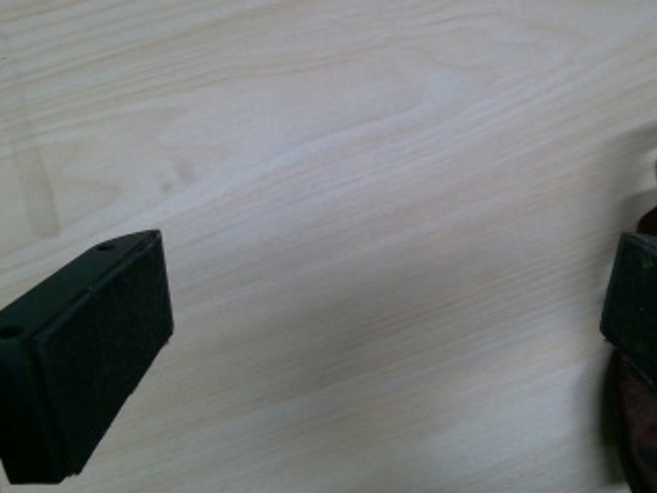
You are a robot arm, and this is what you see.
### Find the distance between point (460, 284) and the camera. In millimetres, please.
150 millimetres

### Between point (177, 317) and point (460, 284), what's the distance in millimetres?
96 millimetres

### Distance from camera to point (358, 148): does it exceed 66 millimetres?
Yep

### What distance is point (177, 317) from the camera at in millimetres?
152 millimetres

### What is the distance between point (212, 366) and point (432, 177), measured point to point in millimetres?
99 millimetres

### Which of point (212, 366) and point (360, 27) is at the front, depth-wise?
Point (212, 366)

